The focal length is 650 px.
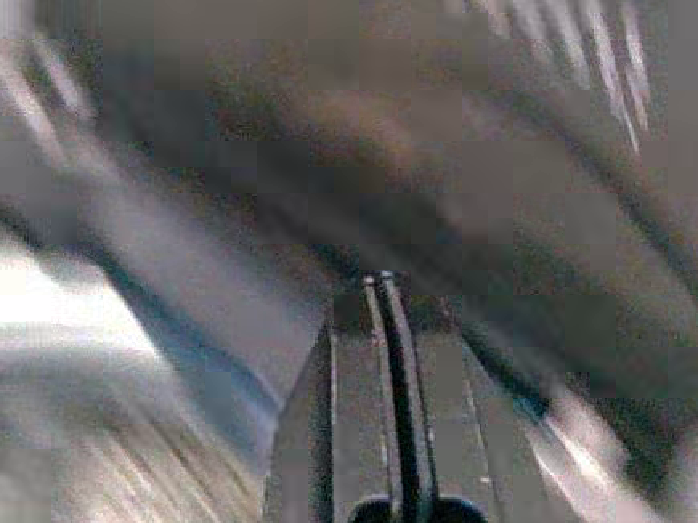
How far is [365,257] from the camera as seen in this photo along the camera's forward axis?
0.285 metres

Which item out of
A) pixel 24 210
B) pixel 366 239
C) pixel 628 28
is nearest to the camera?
pixel 628 28

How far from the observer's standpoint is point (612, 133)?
21.9 cm

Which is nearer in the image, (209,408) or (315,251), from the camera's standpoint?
(315,251)

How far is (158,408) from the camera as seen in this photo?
1.530 feet

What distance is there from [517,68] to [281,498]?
0.197 meters

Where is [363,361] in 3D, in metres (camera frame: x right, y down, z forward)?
(0.002, 0.013, 0.084)

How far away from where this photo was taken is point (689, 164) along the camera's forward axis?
0.686 ft

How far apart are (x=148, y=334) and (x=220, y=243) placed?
0.475 feet

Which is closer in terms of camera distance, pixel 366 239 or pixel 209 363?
pixel 366 239

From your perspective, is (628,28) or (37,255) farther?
(37,255)

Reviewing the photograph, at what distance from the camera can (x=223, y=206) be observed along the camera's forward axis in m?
0.311

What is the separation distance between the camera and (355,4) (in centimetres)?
25.7

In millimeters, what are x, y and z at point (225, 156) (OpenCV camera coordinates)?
(-62, -52, 317)

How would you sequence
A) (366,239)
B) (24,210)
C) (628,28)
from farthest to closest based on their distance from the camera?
(24,210) → (366,239) → (628,28)

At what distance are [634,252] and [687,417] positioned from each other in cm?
5.8

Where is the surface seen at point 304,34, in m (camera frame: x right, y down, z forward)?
(-0.020, -0.100, 0.277)

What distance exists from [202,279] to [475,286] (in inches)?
5.39

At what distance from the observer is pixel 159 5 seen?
1.033 ft

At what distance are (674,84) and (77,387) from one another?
41.6 centimetres

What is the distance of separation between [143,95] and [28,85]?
70 millimetres

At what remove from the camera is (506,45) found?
0.751ft

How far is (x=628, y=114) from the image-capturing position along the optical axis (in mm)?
214
